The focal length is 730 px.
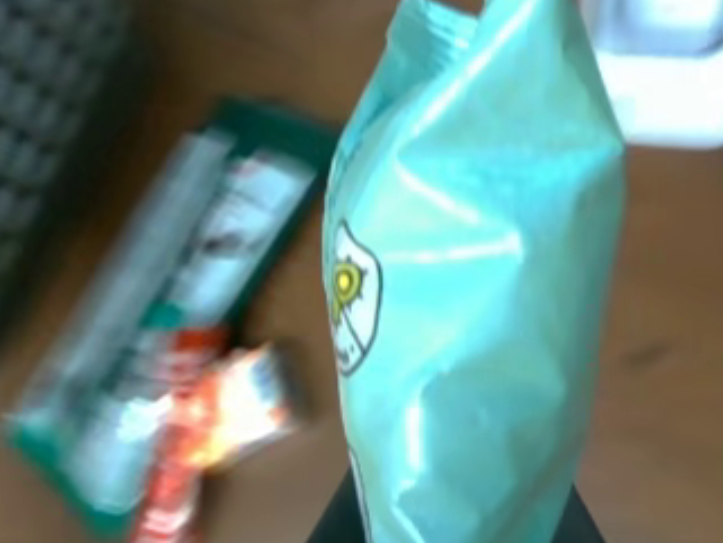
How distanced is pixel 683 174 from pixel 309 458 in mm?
286

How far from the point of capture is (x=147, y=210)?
57.4 centimetres

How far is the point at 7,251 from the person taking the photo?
1.878 ft

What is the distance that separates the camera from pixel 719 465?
1.189 feet

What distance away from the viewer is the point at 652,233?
40.9cm

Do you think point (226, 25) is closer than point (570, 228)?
No

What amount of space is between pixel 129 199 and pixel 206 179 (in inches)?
3.46

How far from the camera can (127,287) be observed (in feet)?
1.811

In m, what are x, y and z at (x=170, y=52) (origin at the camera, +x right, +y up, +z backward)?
(-0.158, 0.183, -0.624)

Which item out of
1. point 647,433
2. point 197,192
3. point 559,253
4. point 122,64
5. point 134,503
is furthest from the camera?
point 122,64

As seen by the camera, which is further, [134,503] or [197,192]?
[197,192]

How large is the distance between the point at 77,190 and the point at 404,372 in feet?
1.947

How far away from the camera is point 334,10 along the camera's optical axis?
56.0 cm

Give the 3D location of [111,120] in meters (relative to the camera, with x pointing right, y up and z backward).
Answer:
(-0.199, 0.123, -0.611)

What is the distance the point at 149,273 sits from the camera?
21.34 inches

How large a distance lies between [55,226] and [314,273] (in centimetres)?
23.2

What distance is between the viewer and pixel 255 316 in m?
0.513

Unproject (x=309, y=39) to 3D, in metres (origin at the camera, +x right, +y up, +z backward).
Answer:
(-0.038, 0.179, -0.563)

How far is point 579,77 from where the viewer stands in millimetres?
63

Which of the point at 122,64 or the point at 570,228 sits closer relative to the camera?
the point at 570,228

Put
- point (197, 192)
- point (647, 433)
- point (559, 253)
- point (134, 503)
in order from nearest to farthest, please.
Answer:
1. point (559, 253)
2. point (647, 433)
3. point (134, 503)
4. point (197, 192)

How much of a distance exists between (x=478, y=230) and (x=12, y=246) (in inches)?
22.72

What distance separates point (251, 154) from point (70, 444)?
230 millimetres
